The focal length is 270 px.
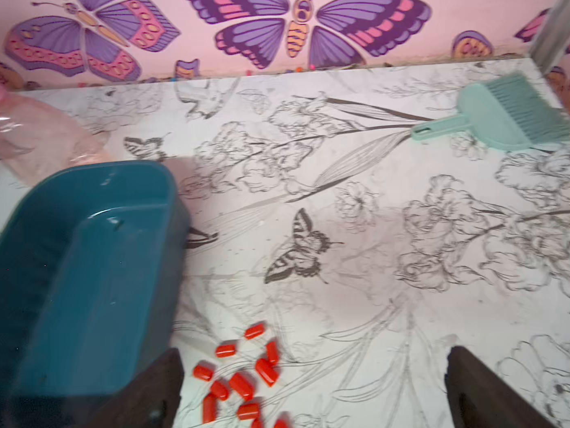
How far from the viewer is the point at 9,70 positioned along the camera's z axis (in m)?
0.54

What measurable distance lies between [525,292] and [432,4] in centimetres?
39.1

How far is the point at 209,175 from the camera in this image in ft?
1.24

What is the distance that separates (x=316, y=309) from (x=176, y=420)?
0.482ft

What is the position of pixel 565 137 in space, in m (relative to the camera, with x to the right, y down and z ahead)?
(0.358, -0.091, 0.312)

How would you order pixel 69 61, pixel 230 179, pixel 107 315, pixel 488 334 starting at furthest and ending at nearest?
pixel 69 61 → pixel 230 179 → pixel 107 315 → pixel 488 334

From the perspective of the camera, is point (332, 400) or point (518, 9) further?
point (518, 9)

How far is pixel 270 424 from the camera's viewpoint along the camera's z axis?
23.7 cm

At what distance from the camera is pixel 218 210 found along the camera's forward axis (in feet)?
1.14

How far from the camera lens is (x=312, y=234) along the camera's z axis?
0.31m

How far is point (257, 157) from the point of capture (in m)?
0.38

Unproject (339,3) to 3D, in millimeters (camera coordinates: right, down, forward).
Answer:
(83, -294, 397)

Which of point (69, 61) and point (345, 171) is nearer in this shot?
point (345, 171)

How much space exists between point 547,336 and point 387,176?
0.21 meters

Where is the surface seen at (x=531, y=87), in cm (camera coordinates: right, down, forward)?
(35.1, -16.8, 35.1)

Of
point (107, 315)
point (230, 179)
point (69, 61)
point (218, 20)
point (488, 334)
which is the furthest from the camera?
point (69, 61)

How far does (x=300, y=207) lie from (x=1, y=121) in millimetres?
315

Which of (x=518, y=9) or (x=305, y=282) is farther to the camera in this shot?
(x=518, y=9)

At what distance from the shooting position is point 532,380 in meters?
0.21

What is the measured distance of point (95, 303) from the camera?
12.34 inches

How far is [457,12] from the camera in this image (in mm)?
386

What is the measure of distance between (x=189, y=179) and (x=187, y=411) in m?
0.24

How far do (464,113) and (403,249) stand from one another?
214 mm
